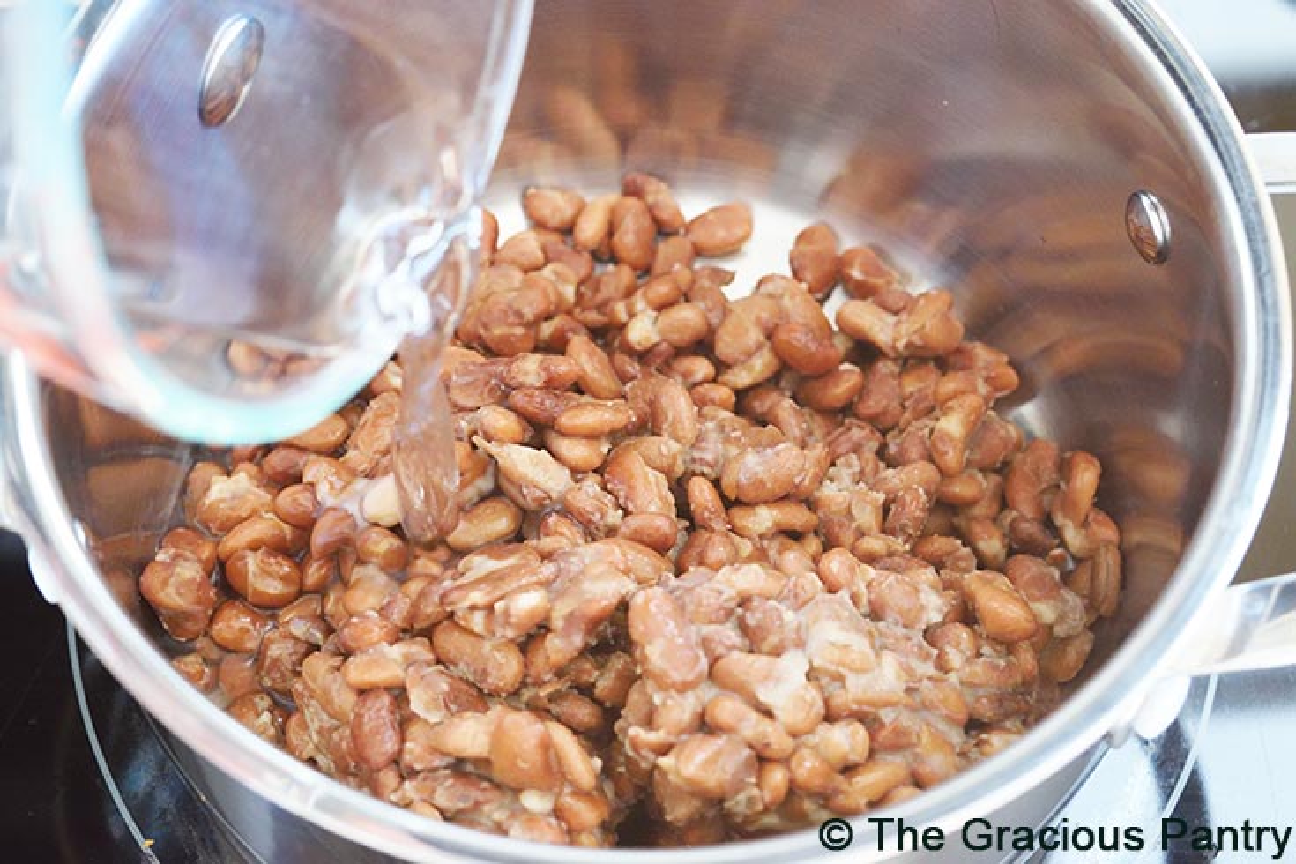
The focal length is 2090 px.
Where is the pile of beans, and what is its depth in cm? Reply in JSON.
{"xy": [655, 547], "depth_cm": 35.5}
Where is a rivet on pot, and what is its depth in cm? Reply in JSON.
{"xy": [230, 69], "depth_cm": 33.6}
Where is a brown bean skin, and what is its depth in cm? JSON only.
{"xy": [376, 729], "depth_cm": 32.9}
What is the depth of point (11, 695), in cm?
37.0
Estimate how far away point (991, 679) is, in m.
0.348
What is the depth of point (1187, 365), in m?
0.360
